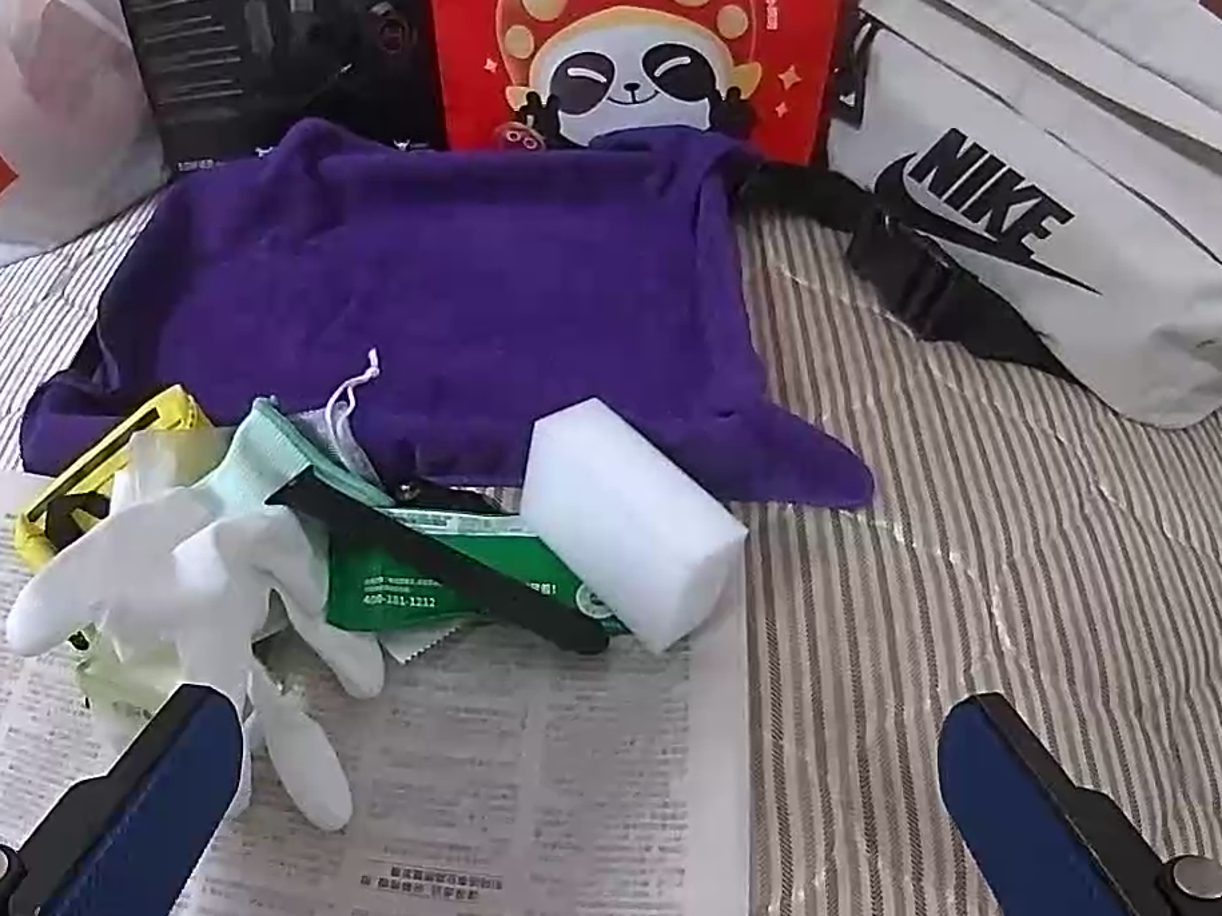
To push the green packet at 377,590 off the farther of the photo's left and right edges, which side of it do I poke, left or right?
Left.
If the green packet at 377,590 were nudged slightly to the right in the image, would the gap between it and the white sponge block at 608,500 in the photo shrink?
Yes.
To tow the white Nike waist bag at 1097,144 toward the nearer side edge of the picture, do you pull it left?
No.
